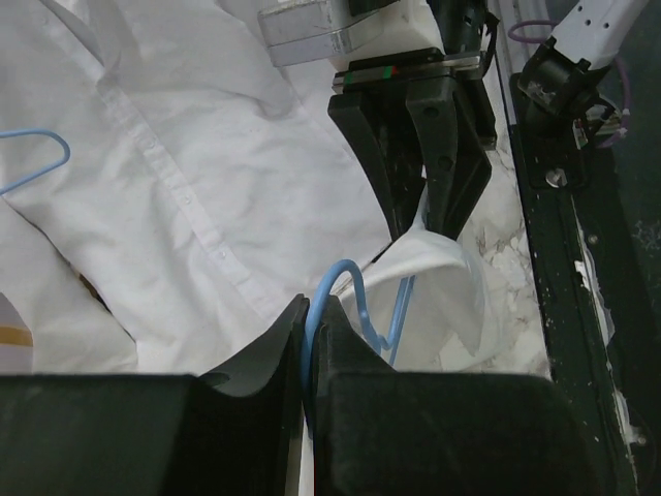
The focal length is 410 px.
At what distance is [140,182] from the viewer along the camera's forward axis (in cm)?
52.1

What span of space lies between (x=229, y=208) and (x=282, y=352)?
474mm

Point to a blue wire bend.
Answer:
(67, 151)

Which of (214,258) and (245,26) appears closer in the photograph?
(245,26)

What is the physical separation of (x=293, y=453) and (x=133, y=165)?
0.529m

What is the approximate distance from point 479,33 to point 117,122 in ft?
1.470

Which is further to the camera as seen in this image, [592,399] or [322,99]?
[322,99]

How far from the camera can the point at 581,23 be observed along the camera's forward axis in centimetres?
43.4

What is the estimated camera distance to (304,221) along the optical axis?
537 mm

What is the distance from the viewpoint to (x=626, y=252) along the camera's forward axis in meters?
0.514

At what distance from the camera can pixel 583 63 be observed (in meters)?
0.445

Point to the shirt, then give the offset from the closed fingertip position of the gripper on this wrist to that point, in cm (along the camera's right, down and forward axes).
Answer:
(207, 155), offset (-16.2, -14.9, 38.8)

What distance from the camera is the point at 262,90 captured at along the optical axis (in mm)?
525

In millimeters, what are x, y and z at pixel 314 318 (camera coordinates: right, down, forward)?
(-6, 19, 116)

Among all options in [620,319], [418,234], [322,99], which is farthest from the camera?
[322,99]

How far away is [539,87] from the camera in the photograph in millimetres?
488

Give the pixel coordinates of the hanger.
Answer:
(345, 262)

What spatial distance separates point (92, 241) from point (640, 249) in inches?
26.99

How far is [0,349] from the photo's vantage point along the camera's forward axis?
0.379 m

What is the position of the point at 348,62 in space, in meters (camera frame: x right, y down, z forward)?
(0.008, -0.101, 0.213)
